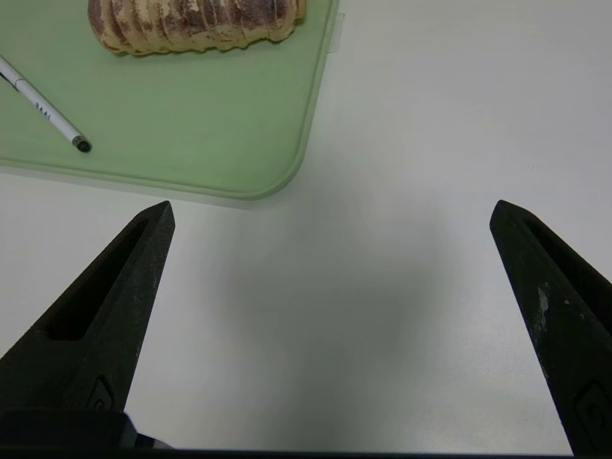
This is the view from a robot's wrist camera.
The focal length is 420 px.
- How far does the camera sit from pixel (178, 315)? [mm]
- The depth is 242 mm.
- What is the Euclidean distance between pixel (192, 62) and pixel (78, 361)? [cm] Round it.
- They're about 26 cm apart.
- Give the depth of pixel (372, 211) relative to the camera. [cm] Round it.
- About 23 cm.
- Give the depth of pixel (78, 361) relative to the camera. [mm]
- I'd estimate 66 mm.
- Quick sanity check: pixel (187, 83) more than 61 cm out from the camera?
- Nope
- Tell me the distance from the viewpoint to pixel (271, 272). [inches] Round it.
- Estimated at 9 in.
